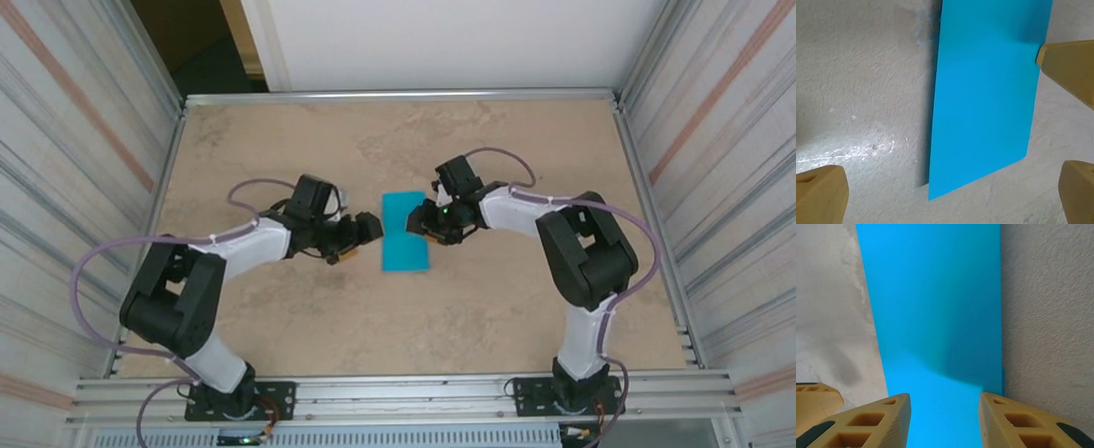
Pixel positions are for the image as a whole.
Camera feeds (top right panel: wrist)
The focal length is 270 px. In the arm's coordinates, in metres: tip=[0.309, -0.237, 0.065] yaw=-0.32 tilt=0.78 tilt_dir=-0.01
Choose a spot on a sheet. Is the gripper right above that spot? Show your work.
Sheet: at (996, 43)
Going straight down, the gripper lands at: (882, 130)
Gap right in the picture ≈ 0.079 m
Gap up in the picture ≈ 0.036 m
Picture right, in the arm's axes = (cos(yaw), sin(yaw)) = (cos(-0.32), sin(-0.32)) = (0.949, -0.315)
Picture up, in the arm's axes = (-sin(yaw), cos(yaw)) = (0.315, 0.949)
Move = gap right × picture right + gap up × picture up = 0.079 × (0.949, -0.315) + 0.036 × (0.315, 0.949) = (0.086, 0.009) m
New position = tip + move = (0.309, -0.237) + (0.086, 0.009) = (0.395, -0.228) m
Length of the move = √(0.086² + 0.009²) = 0.086 m
Lined up (within 0.02 m)? 0.086 ≥ 0.02, so no
